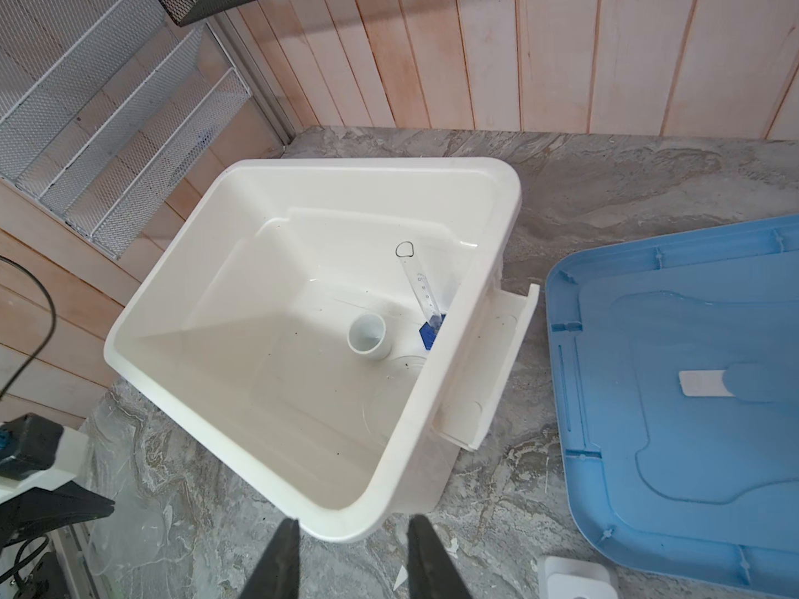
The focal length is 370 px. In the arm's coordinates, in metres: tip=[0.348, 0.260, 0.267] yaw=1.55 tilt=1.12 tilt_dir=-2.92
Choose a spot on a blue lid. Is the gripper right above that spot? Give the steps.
Blue lid: pixel (729, 339)
Where the gripper would land: (494, 571)
Error right in the image ≈ 0.204 m
Error up in the image ≈ 0.134 m
Image right, in the arm's axes = (cos(yaw), sin(yaw)) = (cos(1.55), sin(1.55)) = (0.021, 1.000)
Image up, in the arm's axes = (-sin(yaw), cos(yaw)) = (-1.000, 0.021)
Move = error right * image right + error up * image up = 0.204 * (0.021, 1.000) + 0.134 * (-1.000, 0.021) = (-0.130, 0.207) m
New position = tip + move = (0.348, 0.260) + (-0.130, 0.207) = (0.218, 0.467) m
Length of the move = sqrt((-0.130)^2 + 0.207^2) = 0.244 m
Lined up (within 0.02 m)? 0.244 >= 0.02, so no
